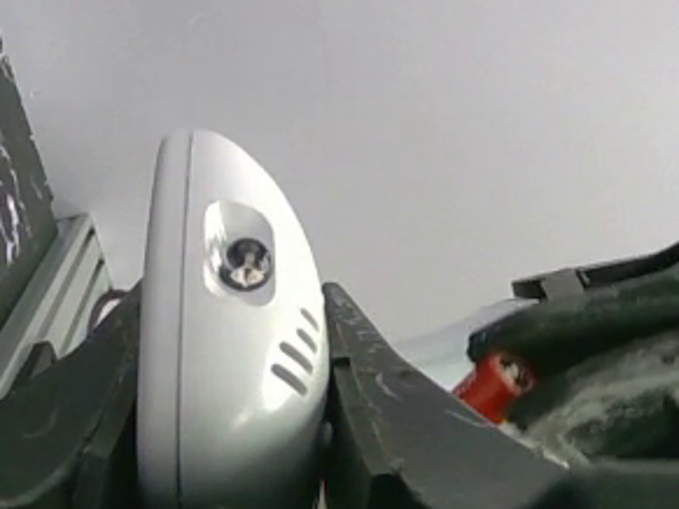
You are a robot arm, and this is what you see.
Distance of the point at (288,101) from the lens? about 77.2 centimetres
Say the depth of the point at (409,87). about 77.5 centimetres
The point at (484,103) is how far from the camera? about 78.6 centimetres
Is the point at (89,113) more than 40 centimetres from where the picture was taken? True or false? true
